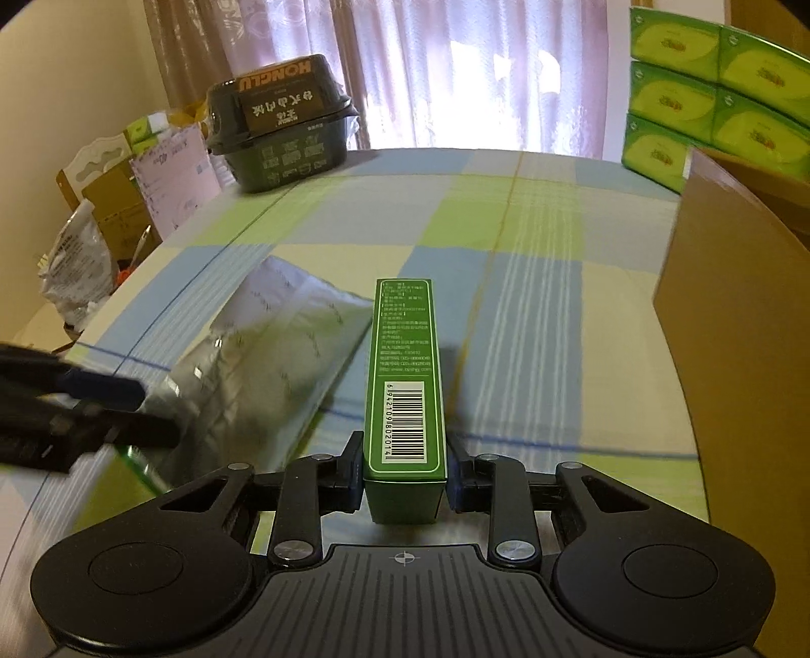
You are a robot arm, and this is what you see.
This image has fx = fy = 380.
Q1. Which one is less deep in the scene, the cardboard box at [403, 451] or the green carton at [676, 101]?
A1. The cardboard box.

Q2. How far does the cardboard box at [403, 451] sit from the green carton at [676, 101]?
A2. 49.9 centimeters.

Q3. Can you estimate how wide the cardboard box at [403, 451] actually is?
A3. 2.6 centimeters.

